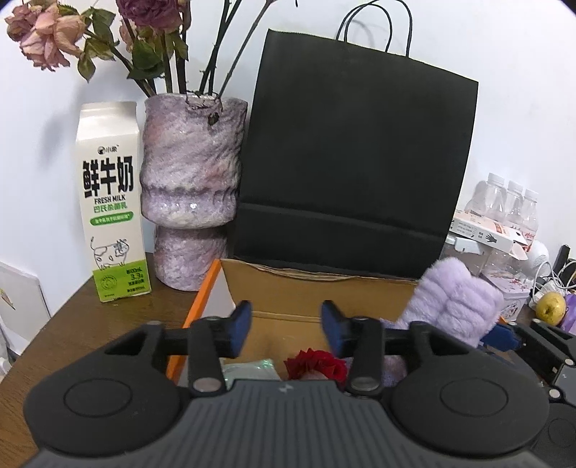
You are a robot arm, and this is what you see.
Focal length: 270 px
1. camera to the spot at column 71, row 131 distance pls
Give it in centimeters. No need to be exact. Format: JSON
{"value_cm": 34}
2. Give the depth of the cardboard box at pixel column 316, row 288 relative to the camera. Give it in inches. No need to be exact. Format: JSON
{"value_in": 11}
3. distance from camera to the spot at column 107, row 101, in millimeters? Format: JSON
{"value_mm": 327}
